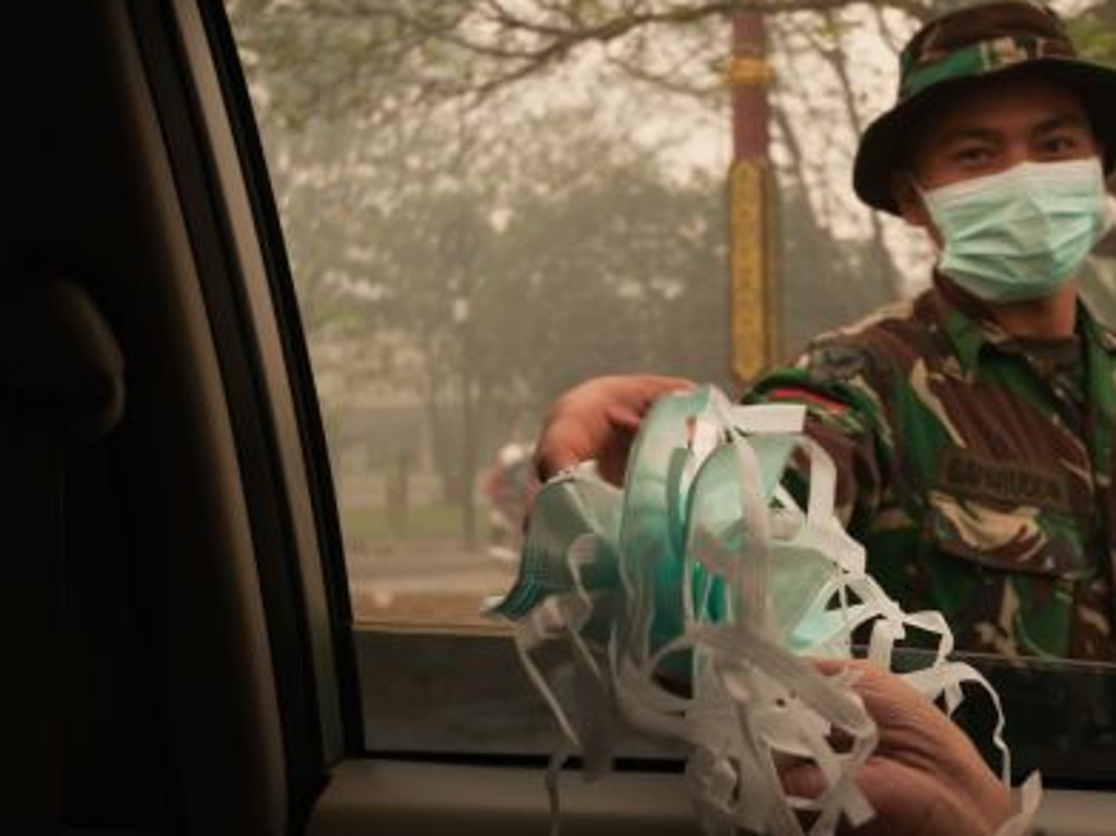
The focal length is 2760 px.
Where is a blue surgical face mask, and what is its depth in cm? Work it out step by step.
Pixel: (1020, 226)
Endpoints: (943, 252), (1106, 198)
Span in the image = √((1106 − 943)² + (252 − 198)²) = 172 px
Real span ≈ 18.2 cm
Depth = focal length × real span ÷ span in the image = 2760 × 18.2 ÷ 172 = 292.0 cm
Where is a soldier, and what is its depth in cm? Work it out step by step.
Pixel: (1006, 375)
Endpoints: (926, 27), (1068, 654)
Span in the image = √((1068 − 926)² + (654 − 27)²) = 643 px
Real span ≈ 66.5 cm
Depth = focal length × real span ÷ span in the image = 2760 × 66.5 ÷ 643 = 285.4 cm
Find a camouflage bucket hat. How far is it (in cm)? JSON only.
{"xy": [994, 58], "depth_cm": 287.9}
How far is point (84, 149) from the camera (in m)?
2.482
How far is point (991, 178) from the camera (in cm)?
295.4
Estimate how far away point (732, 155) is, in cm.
286.5
